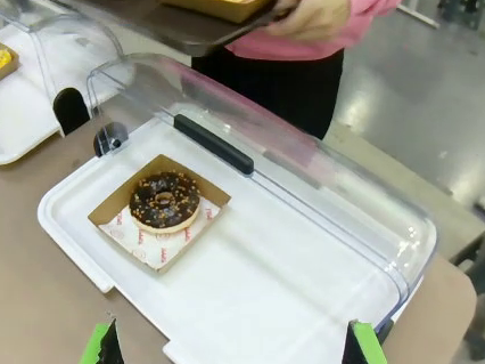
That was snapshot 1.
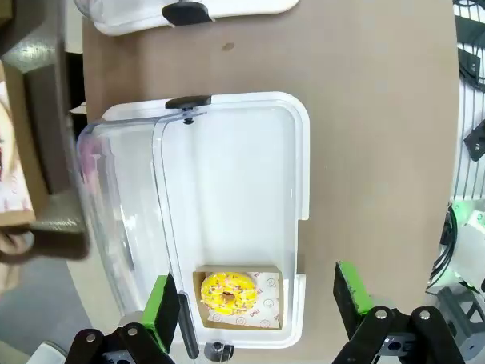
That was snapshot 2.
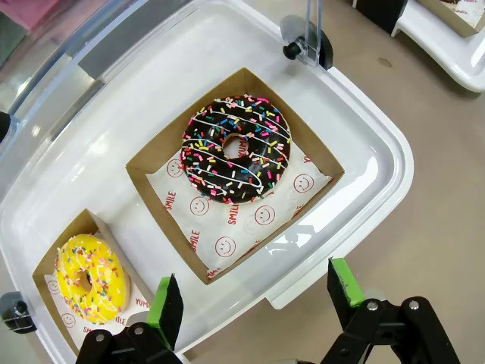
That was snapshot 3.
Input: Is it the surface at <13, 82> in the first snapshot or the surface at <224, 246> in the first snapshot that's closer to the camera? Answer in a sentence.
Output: That's the surface at <224, 246> in the first snapshot.
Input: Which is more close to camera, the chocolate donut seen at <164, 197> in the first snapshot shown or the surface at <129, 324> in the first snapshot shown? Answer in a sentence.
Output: Pretty sure it's the surface at <129, 324> in the first snapshot shown.
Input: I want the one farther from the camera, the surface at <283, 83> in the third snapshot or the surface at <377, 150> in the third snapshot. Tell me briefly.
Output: Looks like the surface at <283, 83> in the third snapshot.
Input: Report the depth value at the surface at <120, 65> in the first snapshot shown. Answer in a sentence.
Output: The camera is 18.6 in from the surface at <120, 65> in the first snapshot shown.
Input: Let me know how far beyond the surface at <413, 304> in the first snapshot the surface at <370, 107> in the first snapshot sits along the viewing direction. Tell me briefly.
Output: 65.2 in behind.
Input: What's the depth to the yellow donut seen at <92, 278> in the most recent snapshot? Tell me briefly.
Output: Close to 8.7 in.
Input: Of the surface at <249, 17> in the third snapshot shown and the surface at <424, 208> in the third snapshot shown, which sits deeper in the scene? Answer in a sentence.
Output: The surface at <249, 17> in the third snapshot shown is further.
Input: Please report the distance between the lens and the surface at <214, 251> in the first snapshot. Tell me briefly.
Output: Depth: 20.2 in.
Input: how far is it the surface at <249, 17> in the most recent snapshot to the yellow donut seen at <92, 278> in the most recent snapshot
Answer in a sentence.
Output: I get 12.1 in.
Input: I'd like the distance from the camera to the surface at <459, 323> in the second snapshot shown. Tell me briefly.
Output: Depth: 48.6 in.
